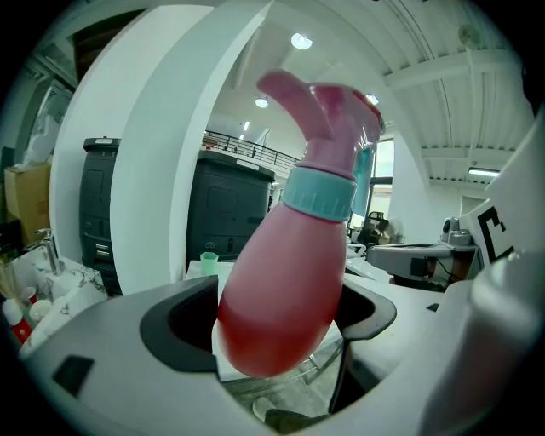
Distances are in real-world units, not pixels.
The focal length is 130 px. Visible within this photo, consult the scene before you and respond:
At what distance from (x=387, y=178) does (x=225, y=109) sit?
24.050 feet

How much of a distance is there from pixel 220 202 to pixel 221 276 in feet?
1.203

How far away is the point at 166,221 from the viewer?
0.304 meters

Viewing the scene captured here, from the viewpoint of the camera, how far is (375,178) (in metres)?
4.387

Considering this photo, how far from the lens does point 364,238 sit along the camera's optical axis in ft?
7.224

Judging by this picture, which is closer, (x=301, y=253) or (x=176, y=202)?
(x=301, y=253)

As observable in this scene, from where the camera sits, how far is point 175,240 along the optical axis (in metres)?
0.378

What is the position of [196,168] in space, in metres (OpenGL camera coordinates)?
(-0.380, 0.241, -0.564)

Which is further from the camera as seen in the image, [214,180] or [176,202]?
[214,180]

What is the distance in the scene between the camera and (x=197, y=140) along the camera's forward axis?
1.362 feet

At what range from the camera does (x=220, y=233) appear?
67.6 cm

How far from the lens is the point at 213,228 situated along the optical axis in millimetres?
650

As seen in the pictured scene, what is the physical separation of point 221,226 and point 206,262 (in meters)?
0.237

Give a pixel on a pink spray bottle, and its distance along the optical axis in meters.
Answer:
(285, 281), 0.062 meters

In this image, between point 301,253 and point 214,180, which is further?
point 214,180

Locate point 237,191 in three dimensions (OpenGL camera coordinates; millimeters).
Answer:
(-197, 140, -688)

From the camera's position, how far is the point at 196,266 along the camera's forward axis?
1.642 feet

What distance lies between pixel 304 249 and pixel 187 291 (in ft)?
0.236
